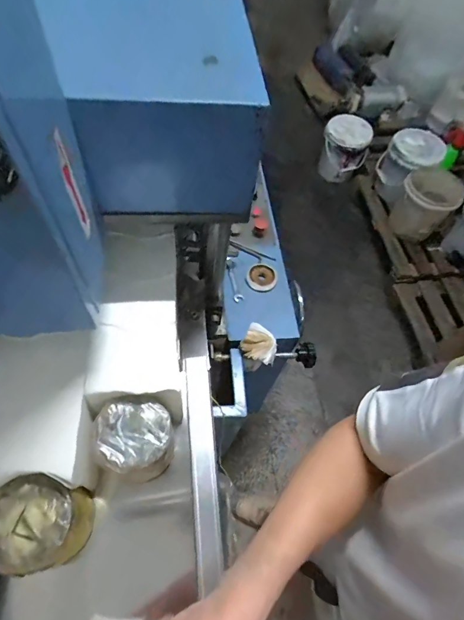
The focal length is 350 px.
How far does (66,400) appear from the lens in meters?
0.402

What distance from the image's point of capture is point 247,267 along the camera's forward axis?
85.8cm

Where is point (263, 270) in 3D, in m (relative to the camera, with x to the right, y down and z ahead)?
(0.075, -0.095, 0.859)

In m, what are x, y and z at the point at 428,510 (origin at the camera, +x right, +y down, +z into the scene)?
(0.156, 0.159, 0.266)

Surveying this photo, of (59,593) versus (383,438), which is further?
(59,593)

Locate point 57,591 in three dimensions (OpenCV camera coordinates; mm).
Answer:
(-239, 382, 431)

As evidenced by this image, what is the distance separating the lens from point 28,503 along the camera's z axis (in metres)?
0.348

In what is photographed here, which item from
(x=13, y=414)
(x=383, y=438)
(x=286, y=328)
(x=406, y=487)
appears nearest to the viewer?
(x=406, y=487)

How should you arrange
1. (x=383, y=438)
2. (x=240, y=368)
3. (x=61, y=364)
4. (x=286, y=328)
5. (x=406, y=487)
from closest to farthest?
(x=406, y=487) → (x=383, y=438) → (x=61, y=364) → (x=240, y=368) → (x=286, y=328)

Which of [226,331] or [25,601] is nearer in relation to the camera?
[25,601]

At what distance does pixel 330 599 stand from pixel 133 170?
59.5 cm

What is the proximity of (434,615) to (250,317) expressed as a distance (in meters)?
0.609

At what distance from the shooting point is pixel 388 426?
0.331 meters

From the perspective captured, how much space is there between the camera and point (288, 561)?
0.290m

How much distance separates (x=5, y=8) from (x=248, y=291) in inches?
23.92

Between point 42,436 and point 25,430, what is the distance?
0.065ft

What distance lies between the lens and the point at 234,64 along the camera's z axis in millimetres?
462

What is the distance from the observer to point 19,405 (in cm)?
38.9

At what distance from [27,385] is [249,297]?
1.743ft

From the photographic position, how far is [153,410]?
41.7cm

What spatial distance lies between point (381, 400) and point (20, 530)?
1.307 feet

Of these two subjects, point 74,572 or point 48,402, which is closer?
point 48,402

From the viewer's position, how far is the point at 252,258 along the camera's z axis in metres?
0.879
